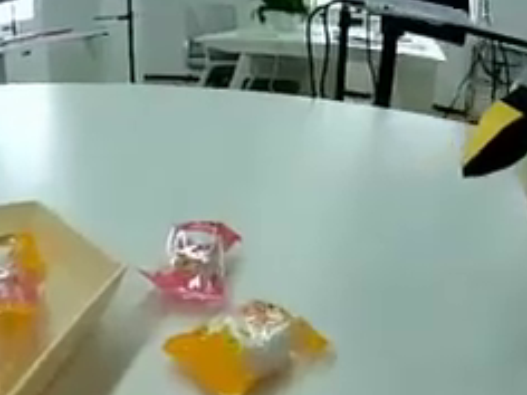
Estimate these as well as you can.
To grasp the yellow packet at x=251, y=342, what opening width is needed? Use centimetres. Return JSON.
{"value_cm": 3.4}
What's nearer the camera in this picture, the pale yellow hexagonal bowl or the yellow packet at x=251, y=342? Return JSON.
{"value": "yellow packet"}
